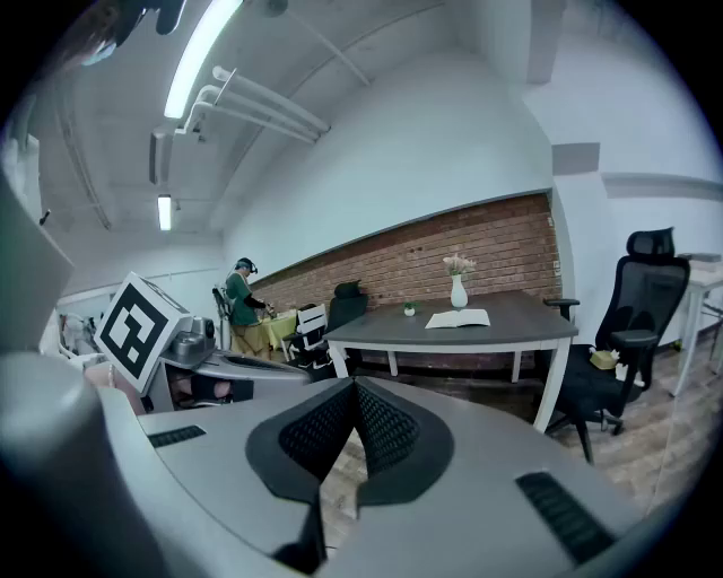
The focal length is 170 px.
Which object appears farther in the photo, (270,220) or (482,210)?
(270,220)

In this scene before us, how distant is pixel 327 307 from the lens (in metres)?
2.124

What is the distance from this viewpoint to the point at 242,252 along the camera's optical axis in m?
3.064

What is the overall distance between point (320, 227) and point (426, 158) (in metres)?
1.223

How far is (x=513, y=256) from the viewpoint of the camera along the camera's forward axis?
977mm

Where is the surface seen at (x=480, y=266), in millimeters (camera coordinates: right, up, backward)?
(936, 208, -1130)

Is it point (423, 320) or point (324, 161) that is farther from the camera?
point (324, 161)

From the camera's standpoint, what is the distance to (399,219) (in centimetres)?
129.7

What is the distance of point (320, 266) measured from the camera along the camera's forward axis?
6.765 ft

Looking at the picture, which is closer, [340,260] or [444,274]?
[444,274]

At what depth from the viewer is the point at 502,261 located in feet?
3.383

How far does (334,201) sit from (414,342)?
1.541 metres

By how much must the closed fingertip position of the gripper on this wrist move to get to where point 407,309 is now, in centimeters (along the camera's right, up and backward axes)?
(32.1, -4.8, -95.4)

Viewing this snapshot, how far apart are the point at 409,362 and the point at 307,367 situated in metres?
0.974

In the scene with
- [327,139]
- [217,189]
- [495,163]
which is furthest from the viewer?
[217,189]

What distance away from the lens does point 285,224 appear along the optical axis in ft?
6.920

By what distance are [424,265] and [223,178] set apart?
3.324 meters

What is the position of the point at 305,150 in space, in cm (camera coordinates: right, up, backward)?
(-64.3, 176.6, -168.1)

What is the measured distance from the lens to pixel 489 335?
0.539m

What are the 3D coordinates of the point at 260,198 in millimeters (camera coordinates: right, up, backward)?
(-1610, 1590, -2372)

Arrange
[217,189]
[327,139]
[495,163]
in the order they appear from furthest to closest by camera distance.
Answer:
[217,189], [327,139], [495,163]

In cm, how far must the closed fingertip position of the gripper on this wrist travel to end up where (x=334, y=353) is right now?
98.4

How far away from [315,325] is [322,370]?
662mm

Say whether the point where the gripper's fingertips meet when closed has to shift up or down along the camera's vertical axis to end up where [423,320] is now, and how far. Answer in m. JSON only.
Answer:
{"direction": "down", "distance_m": 0.094}

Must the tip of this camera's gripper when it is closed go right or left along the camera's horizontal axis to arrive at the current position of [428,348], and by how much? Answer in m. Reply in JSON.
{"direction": "right", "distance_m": 0.304}

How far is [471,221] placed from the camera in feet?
3.624

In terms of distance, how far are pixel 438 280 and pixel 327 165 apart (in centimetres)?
163.5
